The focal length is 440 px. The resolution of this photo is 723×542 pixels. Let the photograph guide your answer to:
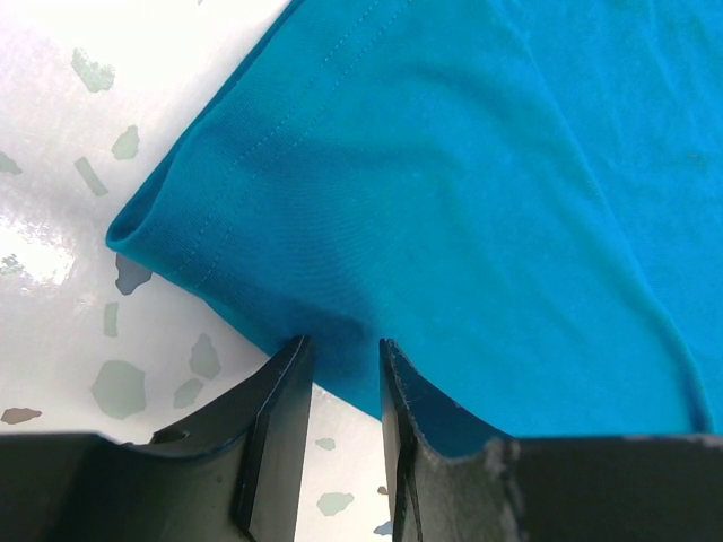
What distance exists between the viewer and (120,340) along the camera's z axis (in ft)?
0.43

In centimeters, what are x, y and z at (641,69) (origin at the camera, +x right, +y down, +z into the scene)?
(11.3, -8.6, 18.1)

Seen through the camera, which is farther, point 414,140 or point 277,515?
point 414,140

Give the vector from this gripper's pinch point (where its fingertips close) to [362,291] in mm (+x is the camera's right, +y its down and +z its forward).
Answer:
(6, -18, 7)

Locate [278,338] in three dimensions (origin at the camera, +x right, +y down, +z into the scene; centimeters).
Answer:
(-3.0, 2.1, 14.8)

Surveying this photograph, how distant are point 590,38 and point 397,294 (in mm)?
123

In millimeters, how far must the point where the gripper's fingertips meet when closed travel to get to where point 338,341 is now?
10

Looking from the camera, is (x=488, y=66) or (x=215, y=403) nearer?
(x=215, y=403)

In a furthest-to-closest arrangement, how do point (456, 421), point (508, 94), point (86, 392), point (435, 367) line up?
1. point (435, 367)
2. point (508, 94)
3. point (86, 392)
4. point (456, 421)

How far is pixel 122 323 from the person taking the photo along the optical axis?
5.08 inches

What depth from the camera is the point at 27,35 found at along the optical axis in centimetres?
10.4

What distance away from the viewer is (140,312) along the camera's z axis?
13.0 cm

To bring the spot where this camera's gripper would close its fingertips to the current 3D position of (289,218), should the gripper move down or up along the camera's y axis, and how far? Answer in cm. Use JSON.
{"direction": "up", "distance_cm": 4.2}

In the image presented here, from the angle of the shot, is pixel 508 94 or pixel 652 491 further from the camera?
pixel 508 94

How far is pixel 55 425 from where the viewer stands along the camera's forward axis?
129mm

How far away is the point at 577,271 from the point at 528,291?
0.03 m

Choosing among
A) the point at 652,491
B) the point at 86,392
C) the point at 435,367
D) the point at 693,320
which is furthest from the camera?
the point at 693,320

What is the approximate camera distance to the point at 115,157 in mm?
118

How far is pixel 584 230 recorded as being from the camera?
18.9cm

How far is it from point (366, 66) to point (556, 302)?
0.13 m

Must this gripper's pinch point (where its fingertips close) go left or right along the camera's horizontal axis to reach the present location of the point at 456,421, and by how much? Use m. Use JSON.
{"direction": "right", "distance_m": 0.024}

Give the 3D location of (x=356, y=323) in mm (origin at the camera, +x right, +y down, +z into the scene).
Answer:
(-4, 18, 158)

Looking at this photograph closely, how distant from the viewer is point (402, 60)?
0.457 feet

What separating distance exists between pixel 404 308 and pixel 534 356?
2.92 inches

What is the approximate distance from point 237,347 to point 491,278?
0.10 metres

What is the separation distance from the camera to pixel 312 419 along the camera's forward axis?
0.16 m

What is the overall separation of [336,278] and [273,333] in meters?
0.03
